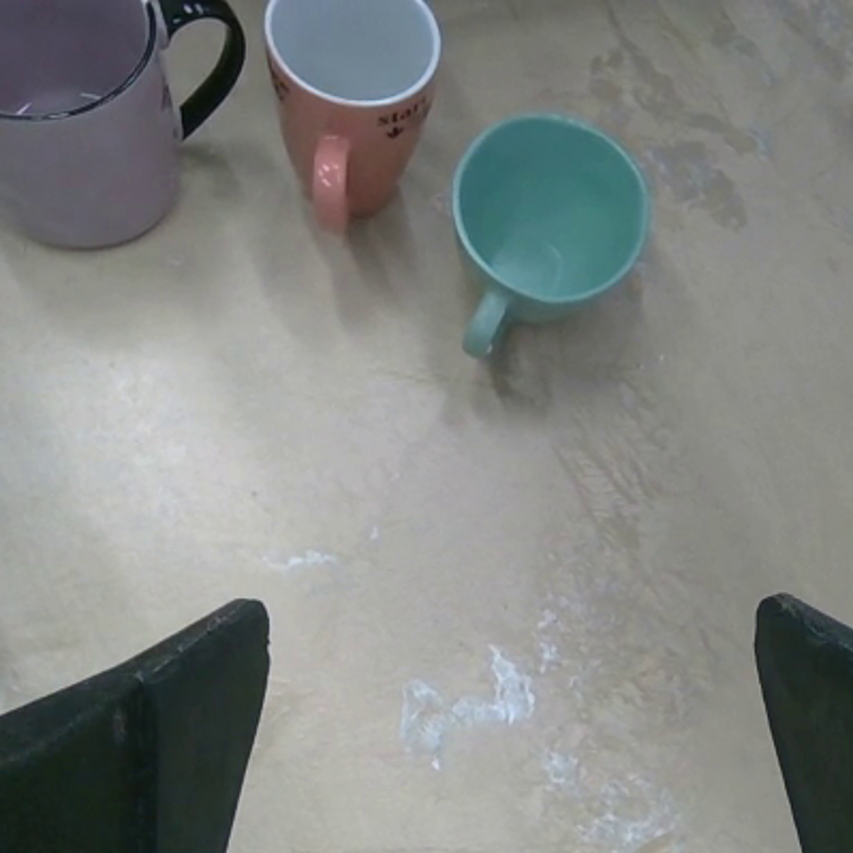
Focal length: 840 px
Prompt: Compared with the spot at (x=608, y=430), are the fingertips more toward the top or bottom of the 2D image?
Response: The fingertips are closer to the bottom edge than the spot at (x=608, y=430).

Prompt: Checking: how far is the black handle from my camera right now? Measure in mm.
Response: Roughly 369mm from the viewpoint.

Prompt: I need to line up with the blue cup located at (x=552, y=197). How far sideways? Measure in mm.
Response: It's 18mm right.

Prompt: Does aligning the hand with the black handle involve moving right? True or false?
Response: False.

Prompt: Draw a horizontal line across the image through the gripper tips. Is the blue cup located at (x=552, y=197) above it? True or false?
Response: True.

